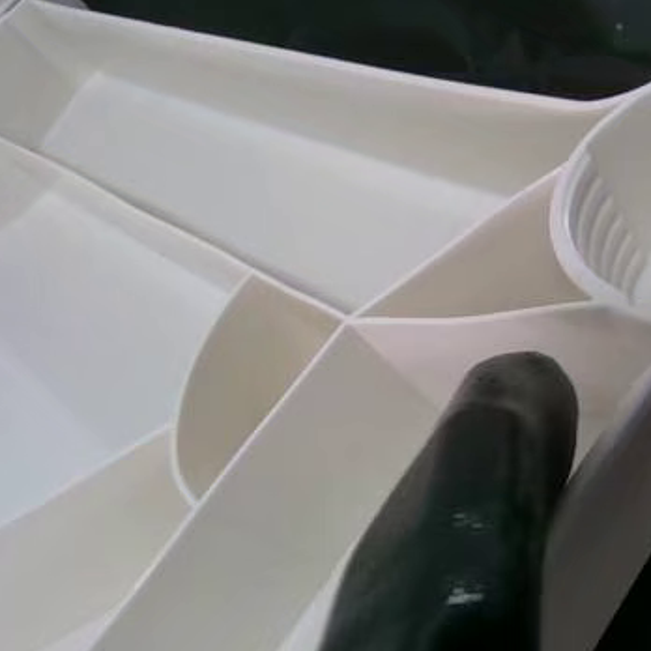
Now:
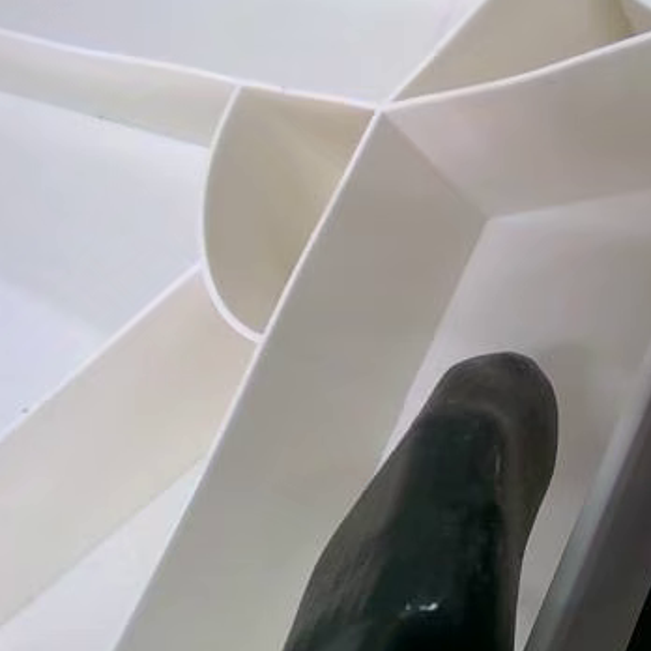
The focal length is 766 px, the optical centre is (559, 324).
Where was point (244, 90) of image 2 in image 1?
[252, 278]
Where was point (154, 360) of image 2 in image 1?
[115, 502]
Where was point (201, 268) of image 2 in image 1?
[170, 428]
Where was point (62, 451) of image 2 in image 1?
[12, 576]
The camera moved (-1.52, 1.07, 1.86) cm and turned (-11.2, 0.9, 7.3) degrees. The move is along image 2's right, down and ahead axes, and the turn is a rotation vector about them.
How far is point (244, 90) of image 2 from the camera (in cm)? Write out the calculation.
In image 1: (252, 278)
Lens distortion: small
Corrected for the turn = (252, 278) rotated by (11.2, -0.9, -7.3) degrees = (216, 166)
Disparity in y = 166 - 90 = 76 px
Pixels from centre = 166 - 324 = -158 px
Depth = (focal length * move down - pixels from centre * move ahead) / disparity = (766 * 1.07 - (-158) * 1.86) / 76 = (819.62 - (-293.88)) / 76 = 1113.5 / 76 = 14.7 cm
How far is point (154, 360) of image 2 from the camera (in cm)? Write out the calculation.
In image 1: (115, 502)
Lens distortion: small
Corrected for the turn = (115, 502) rotated by (11.2, -0.9, -7.3) degrees = (130, 404)
Disparity in y = 404 - 360 = 44 px
Pixels from centre = 404 - 324 = 80 px
Depth = (focal length * move down - pixels from centre * move ahead) / disparity = (766 * 1.07 - 80 * 1.86) / 44 = (819.62 - 148.8) / 44 = 670.82 / 44 = 15.2 cm
